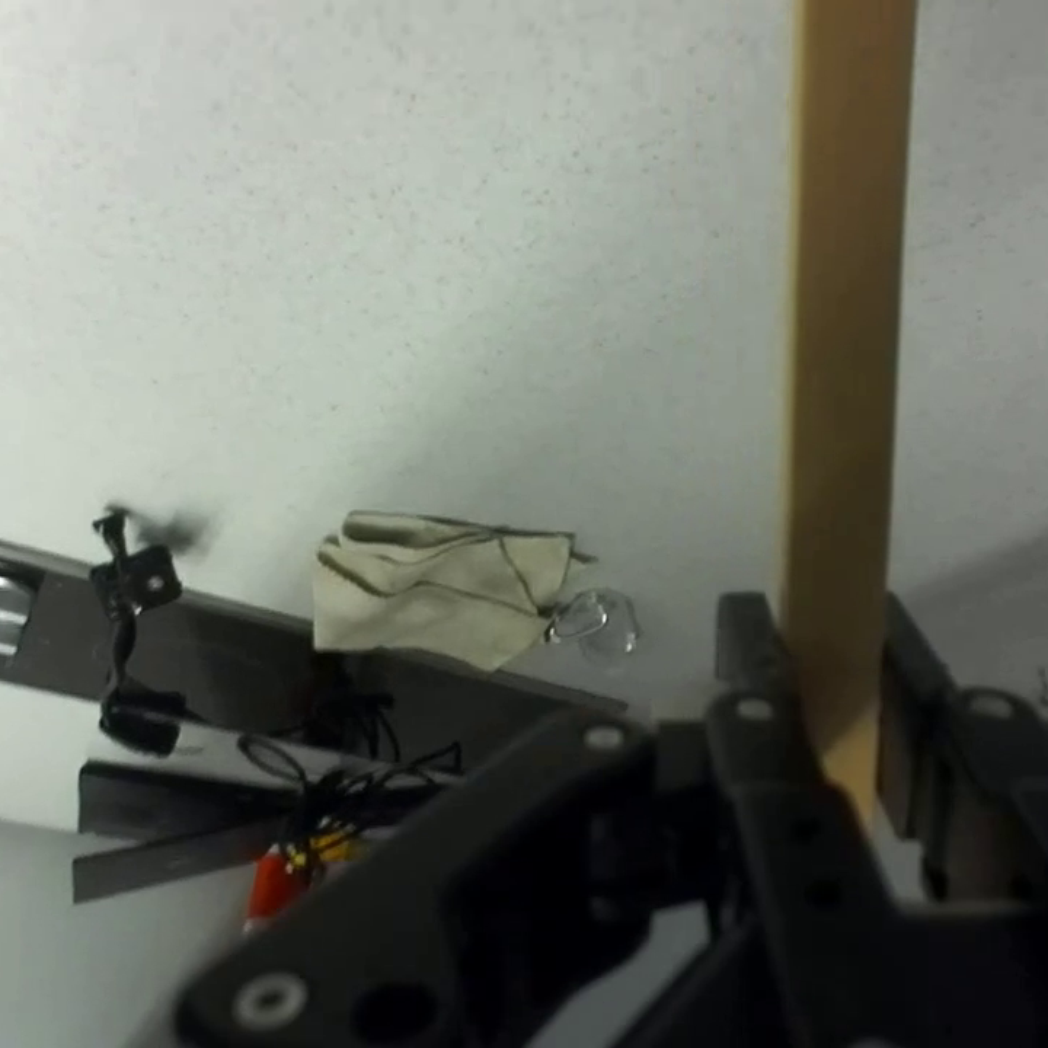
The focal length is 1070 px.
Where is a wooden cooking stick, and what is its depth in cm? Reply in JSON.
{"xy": [839, 598], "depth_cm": 14.6}
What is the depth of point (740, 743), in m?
0.121
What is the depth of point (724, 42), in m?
0.319
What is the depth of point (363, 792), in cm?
117.5
